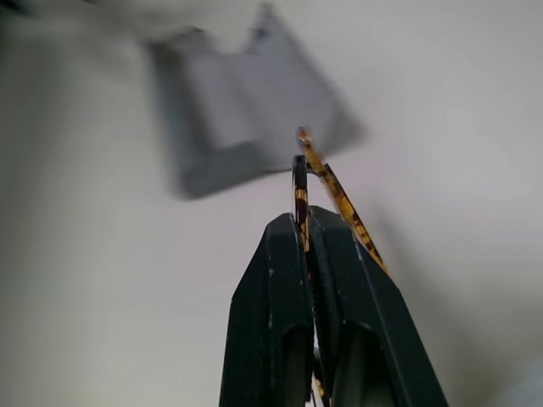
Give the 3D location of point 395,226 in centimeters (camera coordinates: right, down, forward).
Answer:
(7.5, 1.5, 20.0)

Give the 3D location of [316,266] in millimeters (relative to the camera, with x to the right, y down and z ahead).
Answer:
(10, 14, 72)

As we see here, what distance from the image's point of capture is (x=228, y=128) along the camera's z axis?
0.822 feet

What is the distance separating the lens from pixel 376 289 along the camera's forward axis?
6.4 cm

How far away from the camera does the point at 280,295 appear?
0.06 meters

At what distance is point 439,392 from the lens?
5.3cm

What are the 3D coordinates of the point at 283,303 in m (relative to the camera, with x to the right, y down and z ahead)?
(0.003, 0.018, 0.061)

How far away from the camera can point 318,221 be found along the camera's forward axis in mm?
78

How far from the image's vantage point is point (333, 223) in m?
0.08

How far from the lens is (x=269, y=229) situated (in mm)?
79

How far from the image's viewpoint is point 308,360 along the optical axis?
6.1 centimetres

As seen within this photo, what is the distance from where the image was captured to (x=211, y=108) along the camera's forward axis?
26.5 centimetres
